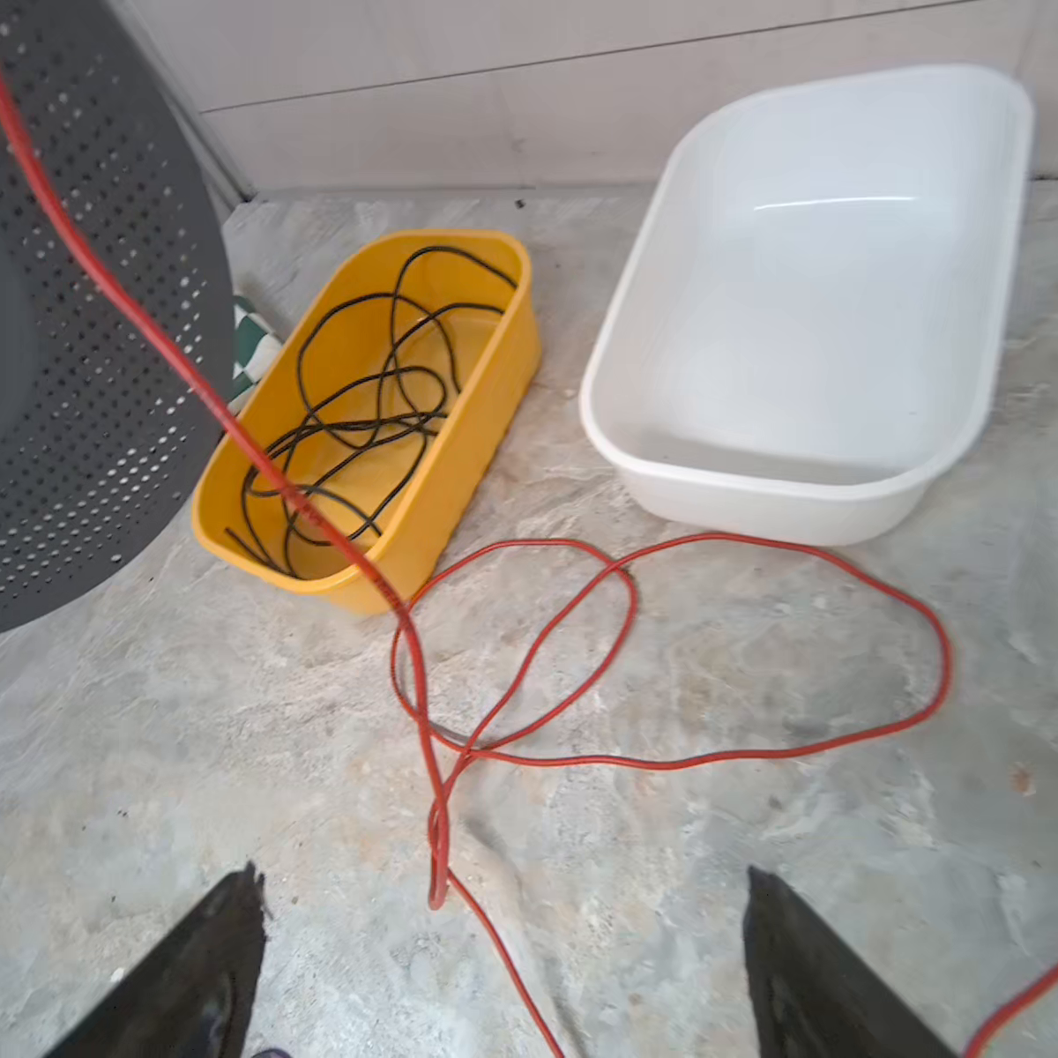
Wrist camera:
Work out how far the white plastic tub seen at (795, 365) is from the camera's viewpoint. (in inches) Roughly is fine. Somewhere near 13 in.
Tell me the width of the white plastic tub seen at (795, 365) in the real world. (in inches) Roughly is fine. It's about 7 in across.
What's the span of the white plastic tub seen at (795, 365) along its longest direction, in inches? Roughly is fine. My estimate is 10 in.
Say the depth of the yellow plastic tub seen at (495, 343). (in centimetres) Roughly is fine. Maybe 33 cm.
